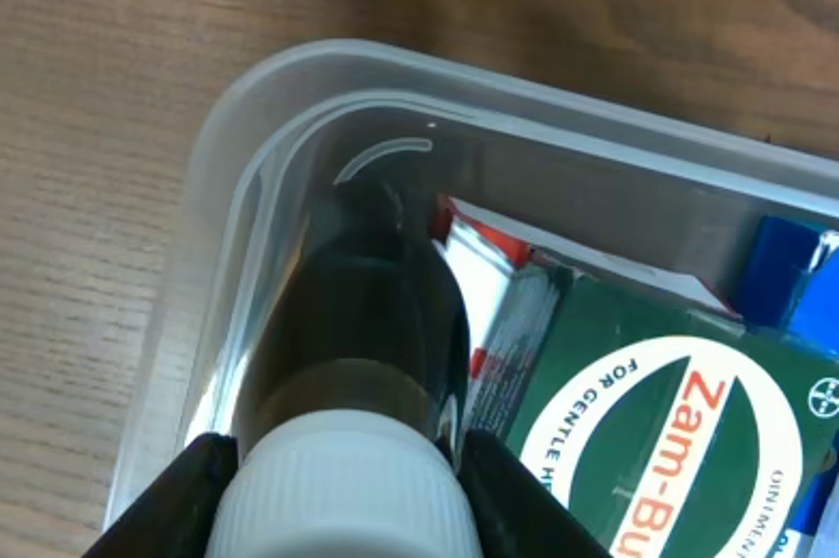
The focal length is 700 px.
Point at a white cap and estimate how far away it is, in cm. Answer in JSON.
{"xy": [346, 529], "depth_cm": 6.6}
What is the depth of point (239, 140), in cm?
18.5
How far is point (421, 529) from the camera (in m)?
0.068
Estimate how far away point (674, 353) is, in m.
0.133
